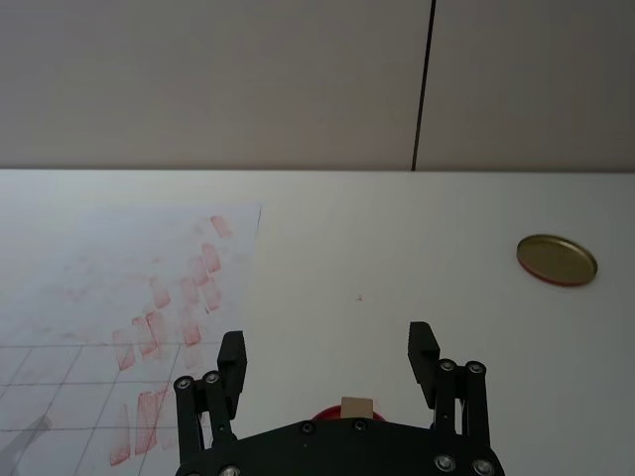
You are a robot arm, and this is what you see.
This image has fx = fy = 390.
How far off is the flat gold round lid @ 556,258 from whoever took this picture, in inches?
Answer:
14.2 in
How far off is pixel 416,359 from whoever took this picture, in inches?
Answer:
6.3 in
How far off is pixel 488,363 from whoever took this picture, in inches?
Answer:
11.2 in
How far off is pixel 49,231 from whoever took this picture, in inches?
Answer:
16.5 in
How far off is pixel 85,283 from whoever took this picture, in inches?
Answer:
14.2 in
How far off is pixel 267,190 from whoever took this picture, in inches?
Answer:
18.2 in
